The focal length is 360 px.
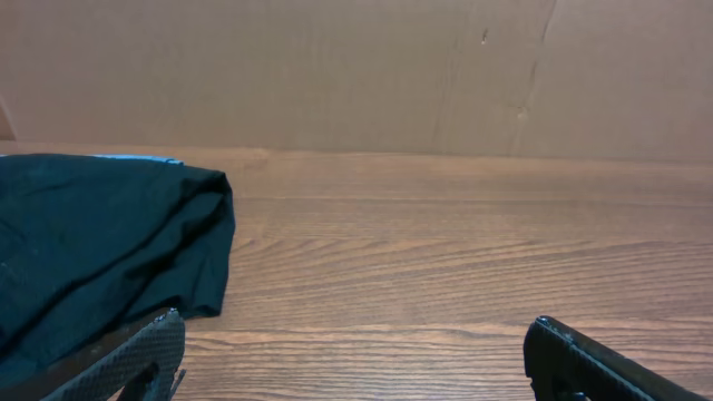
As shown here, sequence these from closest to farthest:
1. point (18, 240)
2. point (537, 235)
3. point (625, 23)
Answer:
point (18, 240) → point (537, 235) → point (625, 23)

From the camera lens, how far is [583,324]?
324 millimetres

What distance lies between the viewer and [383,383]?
261 mm

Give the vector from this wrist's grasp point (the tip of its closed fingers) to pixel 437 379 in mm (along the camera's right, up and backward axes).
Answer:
(59, -98, -171)

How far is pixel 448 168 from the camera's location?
59.7 centimetres

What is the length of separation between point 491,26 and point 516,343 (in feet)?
1.55

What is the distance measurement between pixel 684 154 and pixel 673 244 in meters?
0.37

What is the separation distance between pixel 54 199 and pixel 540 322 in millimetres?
377

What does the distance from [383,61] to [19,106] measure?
1.854ft

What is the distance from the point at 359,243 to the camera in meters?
0.40

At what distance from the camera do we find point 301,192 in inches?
19.40

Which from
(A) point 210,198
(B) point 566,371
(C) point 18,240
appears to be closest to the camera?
(B) point 566,371

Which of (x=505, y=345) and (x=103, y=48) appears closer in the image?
(x=505, y=345)

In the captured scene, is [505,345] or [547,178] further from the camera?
[547,178]

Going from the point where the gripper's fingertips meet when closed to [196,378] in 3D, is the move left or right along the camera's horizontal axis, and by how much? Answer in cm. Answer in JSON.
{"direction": "left", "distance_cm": 11.3}

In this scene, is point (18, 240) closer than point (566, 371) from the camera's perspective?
No

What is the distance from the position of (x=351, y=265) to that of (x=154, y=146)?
429 millimetres

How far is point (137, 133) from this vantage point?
1.925 feet

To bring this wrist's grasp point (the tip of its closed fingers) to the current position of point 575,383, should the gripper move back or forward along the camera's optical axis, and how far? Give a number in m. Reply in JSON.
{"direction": "back", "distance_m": 0.020}

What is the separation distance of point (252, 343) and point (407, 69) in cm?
46.4

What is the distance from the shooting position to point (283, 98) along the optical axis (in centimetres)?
57.8

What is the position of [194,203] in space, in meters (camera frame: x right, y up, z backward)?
(-0.165, -0.001, -0.362)

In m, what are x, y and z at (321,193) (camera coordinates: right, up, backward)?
(-0.051, 0.012, -0.494)

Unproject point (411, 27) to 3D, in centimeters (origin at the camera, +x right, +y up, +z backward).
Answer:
(8.0, 26.4, -54.5)

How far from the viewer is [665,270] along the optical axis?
40.4 cm

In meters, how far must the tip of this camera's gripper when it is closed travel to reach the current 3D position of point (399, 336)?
0.22

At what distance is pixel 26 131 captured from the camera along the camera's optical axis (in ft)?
1.87
